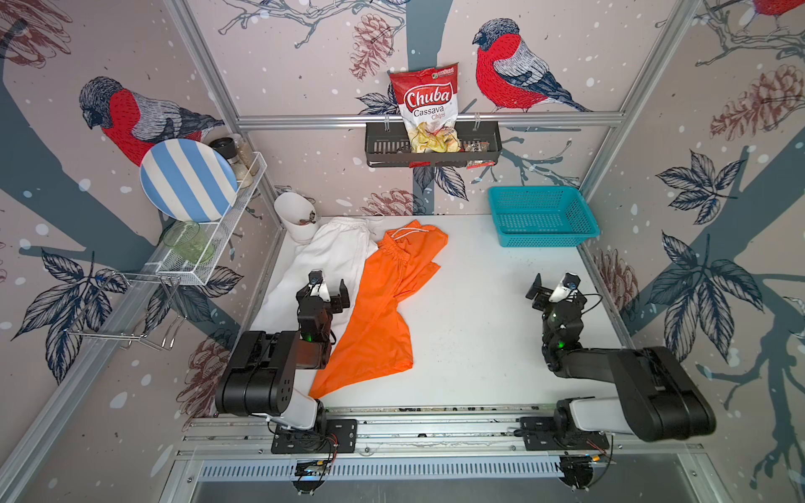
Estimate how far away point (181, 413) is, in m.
0.748
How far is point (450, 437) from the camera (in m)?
0.760
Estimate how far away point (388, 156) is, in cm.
93.8
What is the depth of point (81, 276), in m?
0.538
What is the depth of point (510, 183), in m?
1.200
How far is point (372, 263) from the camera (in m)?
1.021
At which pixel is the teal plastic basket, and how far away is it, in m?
(524, 216), 1.235 m
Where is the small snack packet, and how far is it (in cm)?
(470, 146), 92.4 cm
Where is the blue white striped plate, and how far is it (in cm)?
(188, 180), 73.5 cm
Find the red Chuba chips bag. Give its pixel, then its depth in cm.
(427, 98), 81.0 cm
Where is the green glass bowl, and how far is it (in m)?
(186, 238), 0.704 m
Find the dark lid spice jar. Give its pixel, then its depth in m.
(228, 146), 0.804 m
